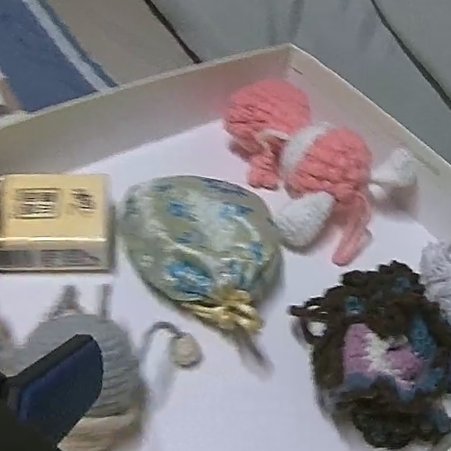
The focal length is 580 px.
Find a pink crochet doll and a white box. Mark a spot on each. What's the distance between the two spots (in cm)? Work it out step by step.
Pink crochet doll: at (323, 164), depth ~ 33.3 cm
White box: at (232, 428), depth ~ 25.6 cm
Difference in the image plane ~ 13.6 cm
Depth difference = 33.3 - 25.6 = 7.7 cm
Straight-line distance = sqrt(difference in the image plane**2 + depth difference**2) = sqrt(13.6**2 + 7.7**2) = 15.6 cm
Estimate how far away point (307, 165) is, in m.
0.335
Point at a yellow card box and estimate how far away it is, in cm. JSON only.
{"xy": [37, 221], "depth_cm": 28.5}
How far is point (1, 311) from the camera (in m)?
0.269
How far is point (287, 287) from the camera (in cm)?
32.0
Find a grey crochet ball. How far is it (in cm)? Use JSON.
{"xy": [119, 386], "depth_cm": 22.3}
